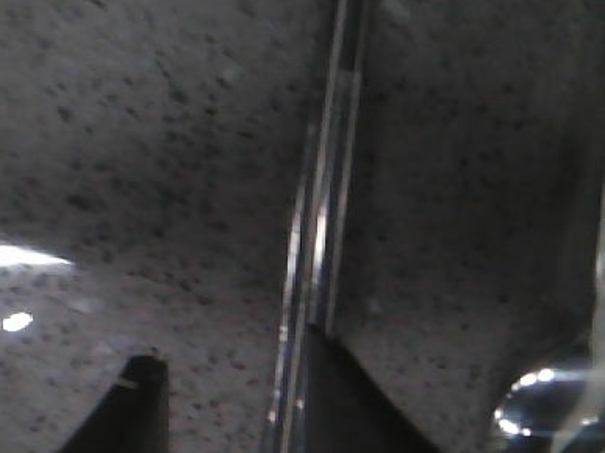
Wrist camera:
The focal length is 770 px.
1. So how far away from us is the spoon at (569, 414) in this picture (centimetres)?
Around 19.6cm.
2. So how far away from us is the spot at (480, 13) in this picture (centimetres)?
Around 17.2cm.
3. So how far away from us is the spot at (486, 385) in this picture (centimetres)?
Around 19.2cm.
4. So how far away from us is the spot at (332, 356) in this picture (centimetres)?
Around 11.2cm.
